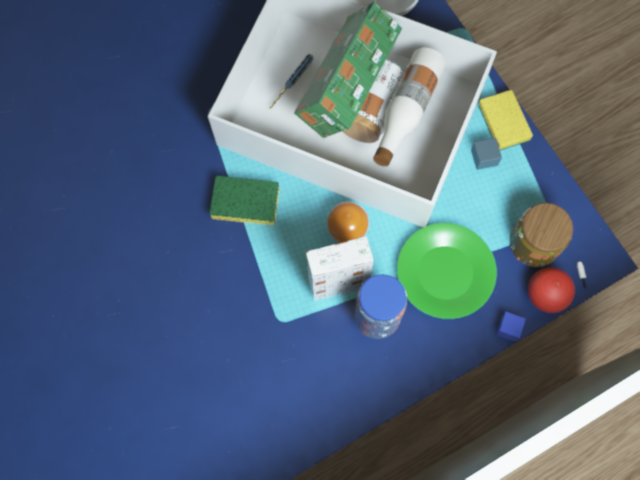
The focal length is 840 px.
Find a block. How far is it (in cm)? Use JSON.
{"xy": [486, 153], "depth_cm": 146.3}
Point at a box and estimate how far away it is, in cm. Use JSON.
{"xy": [348, 71], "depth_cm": 135.9}
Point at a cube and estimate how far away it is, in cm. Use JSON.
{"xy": [510, 326], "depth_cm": 138.2}
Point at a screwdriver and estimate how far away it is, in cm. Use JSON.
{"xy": [295, 75], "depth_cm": 153.6}
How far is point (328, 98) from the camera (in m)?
1.330
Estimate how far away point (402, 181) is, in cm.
148.9
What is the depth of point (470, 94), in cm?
153.6
